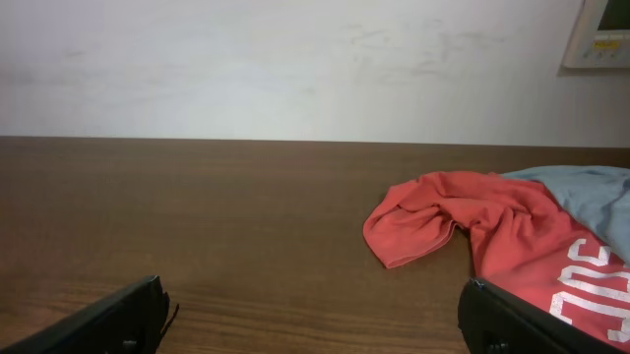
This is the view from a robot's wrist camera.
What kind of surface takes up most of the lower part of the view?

It is a brown surface with a wood grain look.

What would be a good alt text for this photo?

Red and blue-grey cloth lies on the right side of a brown wooden surface, with a gripper's dark fingers in the foreground.

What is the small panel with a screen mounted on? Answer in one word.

Wall

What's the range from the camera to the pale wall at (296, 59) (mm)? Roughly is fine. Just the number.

563

